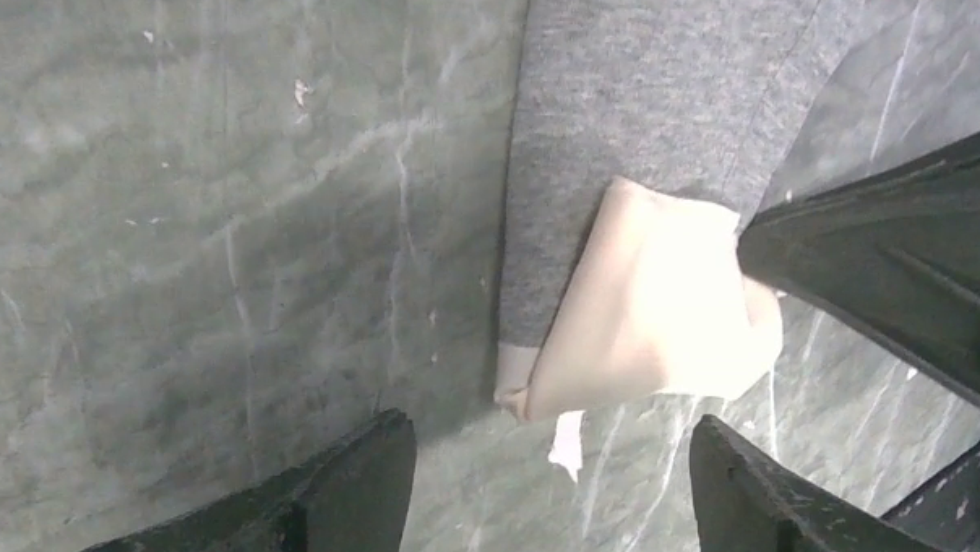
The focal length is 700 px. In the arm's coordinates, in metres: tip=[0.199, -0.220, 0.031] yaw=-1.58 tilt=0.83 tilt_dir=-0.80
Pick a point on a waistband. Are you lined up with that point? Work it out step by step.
Waistband: pixel (651, 304)
Where the gripper would land if it went straight down: (524, 407)
Error right in the image: about 0.028 m
Error up in the image: about 0.021 m
Image right, in the arm's axes = (cos(yaw), sin(yaw)) = (cos(-1.58), sin(-1.58)) = (-0.009, -1.000)
Image up, in the arm's axes = (-sin(yaw), cos(yaw)) = (1.000, -0.009)
Move = error right * image right + error up * image up = 0.028 * (-0.009, -1.000) + 0.021 * (1.000, -0.009) = (0.021, -0.028) m
Target = tip + move = (0.199, -0.220) + (0.021, -0.028) = (0.220, -0.248) m
Length of the move = sqrt(0.021^2 + (-0.028)^2) = 0.035 m
Lined up (within 0.02 m)? 0.035 >= 0.02, so no
